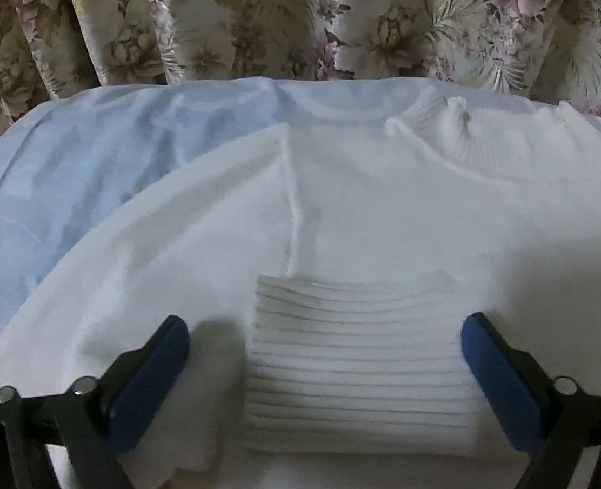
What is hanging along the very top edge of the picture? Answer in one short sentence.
It is a gathered fabric with a floral pattern, like a curtain.
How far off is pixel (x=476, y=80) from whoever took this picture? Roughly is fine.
Roughly 0.37 m.
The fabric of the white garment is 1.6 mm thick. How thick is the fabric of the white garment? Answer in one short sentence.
The fabric of the white garment is 1.6 mm thick.
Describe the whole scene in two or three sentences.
A white knitted garment with ribbed parts lies spread out on a light blue cloth surface. Two dark gripper fingers with blue pads reach in from the lower left and lower right. Behind it all, a floral fabric hangs in folds.
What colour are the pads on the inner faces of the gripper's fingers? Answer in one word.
Blue
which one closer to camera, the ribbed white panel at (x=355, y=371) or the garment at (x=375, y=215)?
That would be the ribbed white panel.
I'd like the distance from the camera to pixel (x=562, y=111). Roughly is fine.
I'd say 0.20 m.
